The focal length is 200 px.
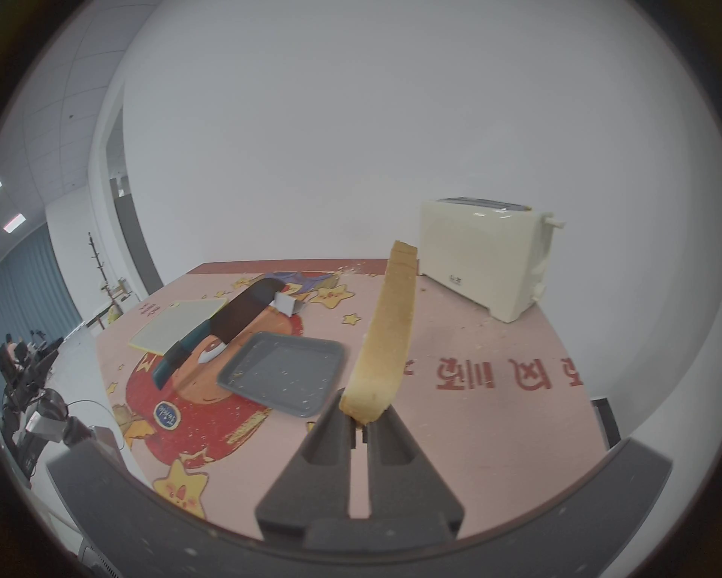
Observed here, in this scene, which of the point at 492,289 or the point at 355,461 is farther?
the point at 492,289

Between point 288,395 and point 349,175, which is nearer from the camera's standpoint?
point 288,395

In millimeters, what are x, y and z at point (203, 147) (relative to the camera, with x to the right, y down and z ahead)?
(-563, -503, 479)

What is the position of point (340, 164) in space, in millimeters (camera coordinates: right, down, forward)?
(-50, -304, 430)

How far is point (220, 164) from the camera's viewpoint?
0.510 metres

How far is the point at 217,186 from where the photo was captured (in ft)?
1.823

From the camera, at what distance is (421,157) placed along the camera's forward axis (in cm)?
37.2

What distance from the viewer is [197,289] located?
512mm

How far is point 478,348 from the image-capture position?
22.4 cm

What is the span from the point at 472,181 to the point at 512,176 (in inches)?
3.79

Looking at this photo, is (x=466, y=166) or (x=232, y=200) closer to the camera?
(x=466, y=166)

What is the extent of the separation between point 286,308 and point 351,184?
0.332 m

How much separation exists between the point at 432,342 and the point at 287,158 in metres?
0.561

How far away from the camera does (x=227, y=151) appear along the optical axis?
0.480 metres

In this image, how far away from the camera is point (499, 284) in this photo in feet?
0.825

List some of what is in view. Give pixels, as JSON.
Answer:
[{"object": "slice", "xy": [386, 331]}]

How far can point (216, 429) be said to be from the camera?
158 millimetres

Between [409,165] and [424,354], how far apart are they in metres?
0.394
